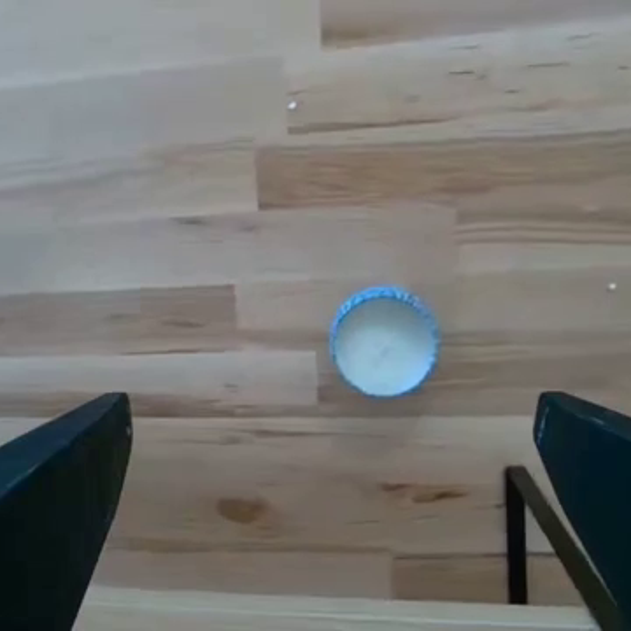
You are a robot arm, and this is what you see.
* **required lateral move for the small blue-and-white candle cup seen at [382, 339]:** right
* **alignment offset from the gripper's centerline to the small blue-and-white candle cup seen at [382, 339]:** right by 4.2 cm; down by 7.2 cm
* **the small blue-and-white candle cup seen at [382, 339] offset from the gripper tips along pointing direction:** 20.4 cm
